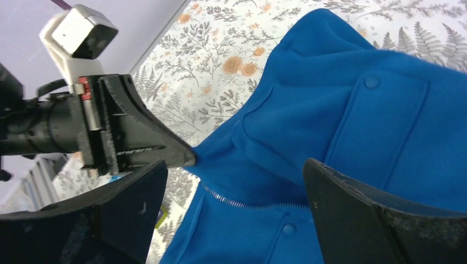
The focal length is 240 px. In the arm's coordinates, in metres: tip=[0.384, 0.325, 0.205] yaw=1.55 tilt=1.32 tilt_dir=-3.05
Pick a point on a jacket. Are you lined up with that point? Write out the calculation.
Jacket: at (354, 105)
Going straight down, the gripper lands at: (283, 194)
Gap right in the picture ≈ 0.087 m
Gap up in the picture ≈ 0.106 m
Picture right, in the arm's axes = (cos(yaw), sin(yaw)) = (cos(1.55), sin(1.55)) = (0.021, 1.000)
Picture up, in the arm's axes = (-sin(yaw), cos(yaw)) = (-1.000, 0.021)
Move = gap right × picture right + gap up × picture up = 0.087 × (0.021, 1.000) + 0.106 × (-1.000, 0.021) = (-0.104, 0.089) m
Target = tip + move = (0.384, 0.325) + (-0.104, 0.089) = (0.280, 0.414) m
Distance to move = √((-0.104)² + 0.089²) = 0.137 m
Lined up (within 0.02 m)? 0.137 ≥ 0.02, so no
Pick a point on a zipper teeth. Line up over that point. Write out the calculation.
Zipper teeth: at (229, 202)
Going straight down, the gripper lands at: (283, 194)
Gap right in the picture ≈ -0.055 m
Gap up in the picture ≈ -0.006 m
Picture right, in the arm's axes = (cos(yaw), sin(yaw)) = (cos(1.55), sin(1.55)) = (0.021, 1.000)
Picture up, in the arm's axes = (-sin(yaw), cos(yaw)) = (-1.000, 0.021)
Move = gap right × picture right + gap up × picture up = -0.055 × (0.021, 1.000) + (-0.006) × (-1.000, 0.021) = (0.005, -0.055) m
Target = tip + move = (0.384, 0.325) + (0.005, -0.055) = (0.389, 0.270) m
Distance to move = √(0.005² + (-0.055)²) = 0.055 m
Lined up before moving (within 0.02 m)? 0.055 ≥ 0.02, so no
